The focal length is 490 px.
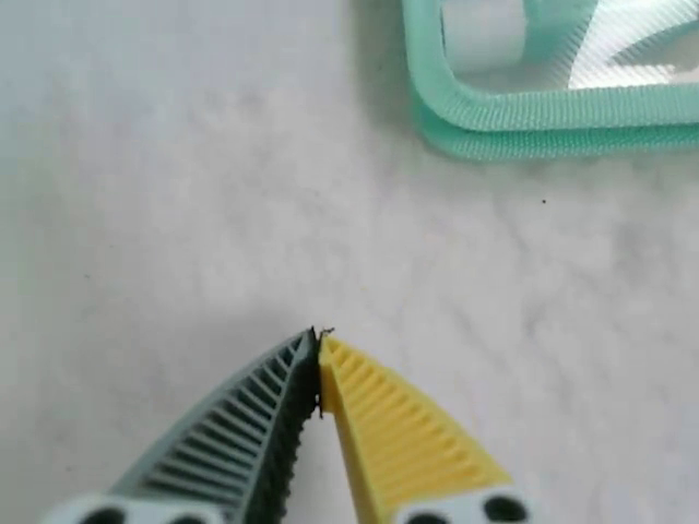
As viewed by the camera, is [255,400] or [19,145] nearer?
[255,400]

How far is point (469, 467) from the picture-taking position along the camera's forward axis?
3.56 inches

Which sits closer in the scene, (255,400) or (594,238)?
(255,400)

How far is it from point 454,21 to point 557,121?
0.049 m

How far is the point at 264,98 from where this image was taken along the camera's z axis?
0.184 m

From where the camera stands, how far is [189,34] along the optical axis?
18.9 cm

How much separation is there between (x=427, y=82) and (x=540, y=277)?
3.03 inches

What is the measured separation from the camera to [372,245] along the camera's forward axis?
176 millimetres

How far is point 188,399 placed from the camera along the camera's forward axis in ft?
0.568

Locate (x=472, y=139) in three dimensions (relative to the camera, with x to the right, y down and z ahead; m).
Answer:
(0.042, -0.042, 0.169)

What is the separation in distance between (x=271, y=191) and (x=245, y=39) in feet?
0.196

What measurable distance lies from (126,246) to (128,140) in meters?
0.040

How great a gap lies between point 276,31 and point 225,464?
158 mm

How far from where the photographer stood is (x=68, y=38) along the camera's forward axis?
19.2 centimetres

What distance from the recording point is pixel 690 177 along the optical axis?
0.172m

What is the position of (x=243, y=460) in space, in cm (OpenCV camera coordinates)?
(-1.9, 3.6, 9.0)

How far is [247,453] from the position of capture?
94mm

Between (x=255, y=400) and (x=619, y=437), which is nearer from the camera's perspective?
(x=255, y=400)

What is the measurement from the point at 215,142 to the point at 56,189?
6.2cm

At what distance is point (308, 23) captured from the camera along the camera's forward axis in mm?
187

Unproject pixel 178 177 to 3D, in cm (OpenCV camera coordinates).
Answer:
(-6.3, -3.2, 18.2)
